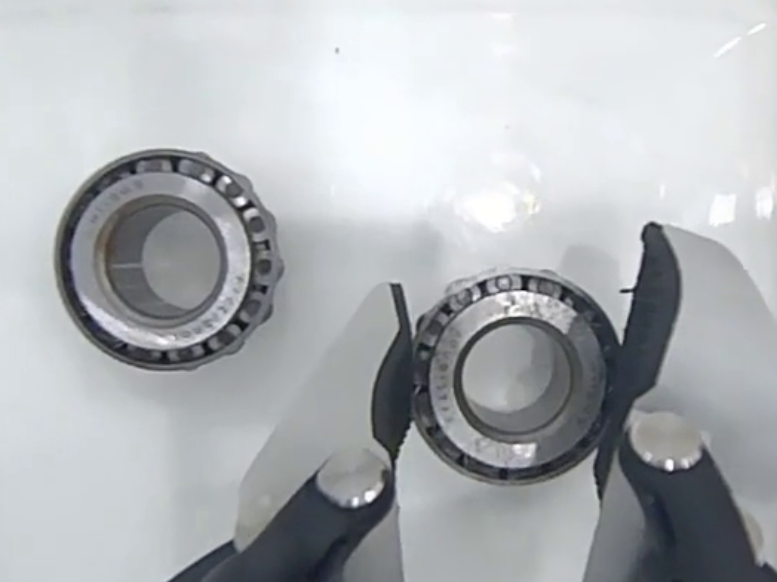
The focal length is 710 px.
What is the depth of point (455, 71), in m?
0.136
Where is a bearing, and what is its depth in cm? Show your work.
Position in the image: (444, 385)
Edges: (512, 485), (518, 270)
Span in the image = sqrt((518 - 512)^2 + (485 - 270)^2) = 215 px
True span ≈ 3.5 cm
Depth = focal length * true span / span in the image = 710 * 3.5 / 215 = 11.6 cm
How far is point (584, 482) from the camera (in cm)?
14.2
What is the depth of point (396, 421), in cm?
10.7
